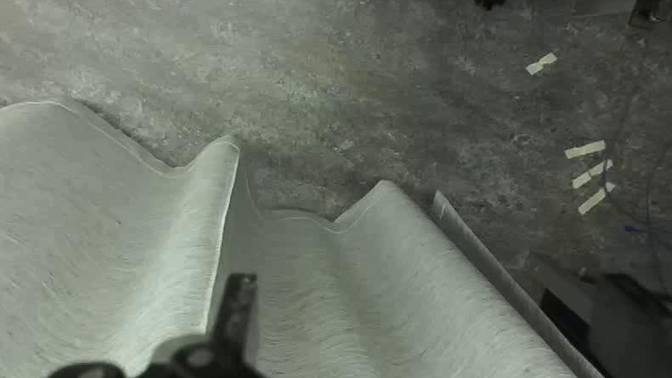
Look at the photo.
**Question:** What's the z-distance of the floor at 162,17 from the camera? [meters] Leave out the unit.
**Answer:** 1.48

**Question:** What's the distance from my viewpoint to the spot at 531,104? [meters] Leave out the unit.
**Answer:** 1.60

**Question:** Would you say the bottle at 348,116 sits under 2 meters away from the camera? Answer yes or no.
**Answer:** No bottle in this image.

